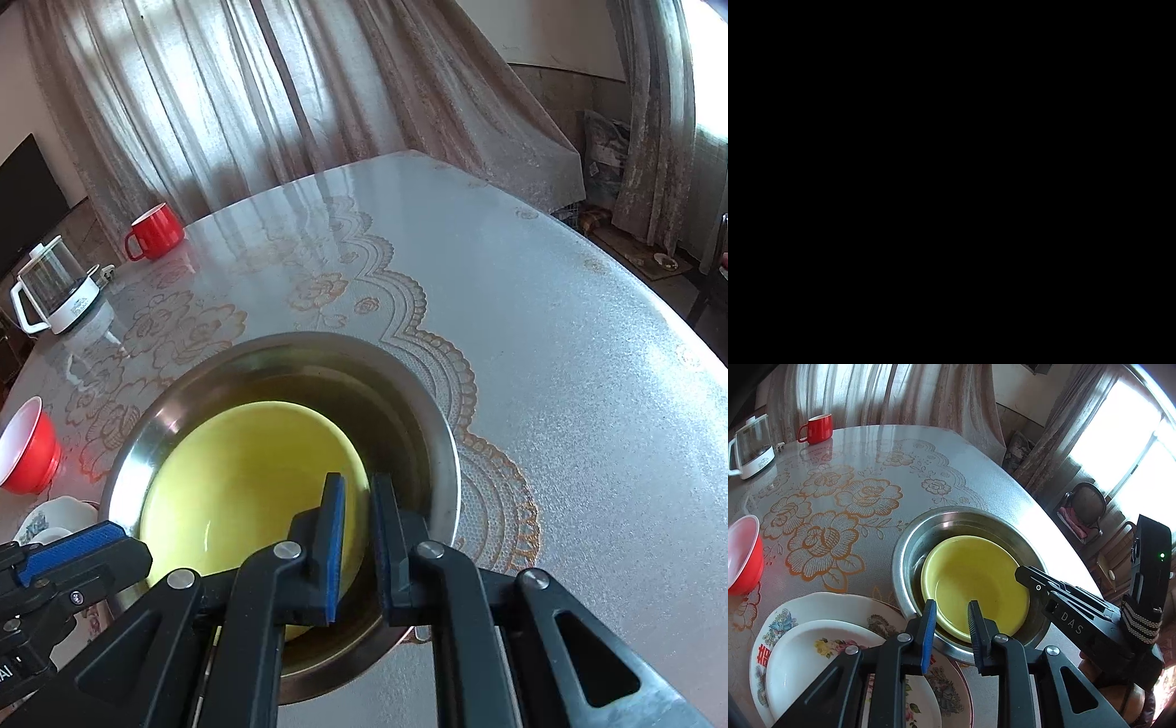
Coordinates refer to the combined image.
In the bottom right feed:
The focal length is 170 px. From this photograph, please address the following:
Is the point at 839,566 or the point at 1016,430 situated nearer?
the point at 839,566

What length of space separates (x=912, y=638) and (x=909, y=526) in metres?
0.12

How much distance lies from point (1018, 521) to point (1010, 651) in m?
0.31

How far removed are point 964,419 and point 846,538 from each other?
1631 mm

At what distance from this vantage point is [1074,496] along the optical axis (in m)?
1.50

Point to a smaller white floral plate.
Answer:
(811, 657)

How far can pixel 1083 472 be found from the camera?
1.42m

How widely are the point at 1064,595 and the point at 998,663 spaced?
8.9 centimetres

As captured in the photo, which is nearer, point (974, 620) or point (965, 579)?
point (974, 620)

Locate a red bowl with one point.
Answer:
(744,556)

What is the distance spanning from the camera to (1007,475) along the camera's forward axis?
1.490 ft

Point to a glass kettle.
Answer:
[751,447]

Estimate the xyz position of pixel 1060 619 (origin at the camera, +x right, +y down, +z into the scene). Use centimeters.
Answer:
(7.5, 4.1, 9.5)

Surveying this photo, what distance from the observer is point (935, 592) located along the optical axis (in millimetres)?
169

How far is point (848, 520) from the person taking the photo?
21.0 cm

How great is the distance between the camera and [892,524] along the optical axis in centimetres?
22.7

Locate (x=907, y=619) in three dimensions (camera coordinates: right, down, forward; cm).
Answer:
(-3.1, 4.3, 11.6)

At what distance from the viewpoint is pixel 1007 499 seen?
365 mm

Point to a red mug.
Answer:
(817, 428)

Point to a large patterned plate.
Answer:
(778, 621)

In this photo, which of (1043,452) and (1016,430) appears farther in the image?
(1016,430)

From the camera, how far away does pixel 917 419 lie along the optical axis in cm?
116.9
